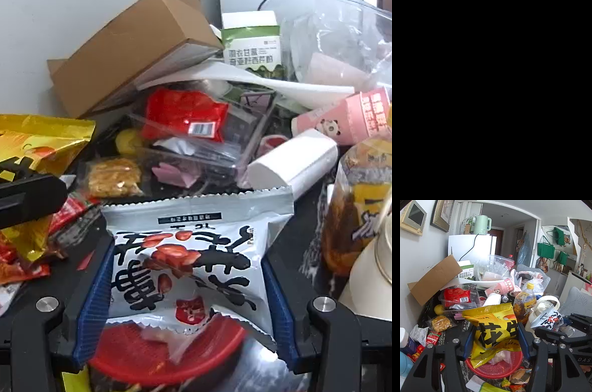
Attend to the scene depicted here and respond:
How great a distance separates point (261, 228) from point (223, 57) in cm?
60.2

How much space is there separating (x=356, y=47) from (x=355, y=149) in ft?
1.02

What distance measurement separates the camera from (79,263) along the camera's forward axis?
375mm

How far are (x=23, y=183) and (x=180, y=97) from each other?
0.43 metres

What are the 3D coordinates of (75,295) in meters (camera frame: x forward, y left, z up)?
(0.080, 0.034, -0.029)

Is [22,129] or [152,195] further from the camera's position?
[152,195]

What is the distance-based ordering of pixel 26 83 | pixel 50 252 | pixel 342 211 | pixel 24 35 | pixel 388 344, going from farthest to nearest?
pixel 26 83 → pixel 24 35 → pixel 50 252 → pixel 342 211 → pixel 388 344

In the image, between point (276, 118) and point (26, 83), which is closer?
point (26, 83)

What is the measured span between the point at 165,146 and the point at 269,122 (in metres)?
0.21

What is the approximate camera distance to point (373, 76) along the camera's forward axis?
0.45 meters

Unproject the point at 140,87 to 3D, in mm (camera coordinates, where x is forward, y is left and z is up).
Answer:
(482, 91, 177)

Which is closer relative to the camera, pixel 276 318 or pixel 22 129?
pixel 276 318

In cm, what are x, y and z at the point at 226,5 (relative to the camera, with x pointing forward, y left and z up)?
(85.1, -10.3, 60.7)

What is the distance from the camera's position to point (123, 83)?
1.369 ft

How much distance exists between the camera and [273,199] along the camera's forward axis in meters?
0.10

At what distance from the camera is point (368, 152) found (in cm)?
25.1

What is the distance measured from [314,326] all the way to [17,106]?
1.767ft

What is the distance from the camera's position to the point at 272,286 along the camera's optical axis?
85 mm

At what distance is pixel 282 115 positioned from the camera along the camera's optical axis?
598 millimetres

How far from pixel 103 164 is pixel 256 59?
393 mm

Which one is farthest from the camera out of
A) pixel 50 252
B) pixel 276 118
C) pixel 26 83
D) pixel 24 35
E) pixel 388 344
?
pixel 276 118

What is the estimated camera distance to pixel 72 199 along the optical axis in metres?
0.46

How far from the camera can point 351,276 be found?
23.7cm
